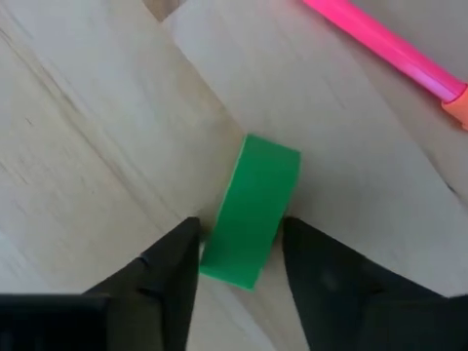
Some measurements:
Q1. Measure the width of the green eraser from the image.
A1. 0.017 metres

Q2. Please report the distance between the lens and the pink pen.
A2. 0.085 metres

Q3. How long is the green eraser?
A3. 0.040 metres

